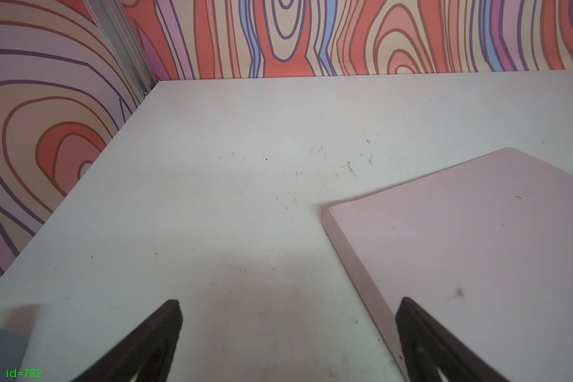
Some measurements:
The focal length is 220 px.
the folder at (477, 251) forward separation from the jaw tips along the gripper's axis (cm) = 6.1
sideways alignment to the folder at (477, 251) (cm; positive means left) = -14.3
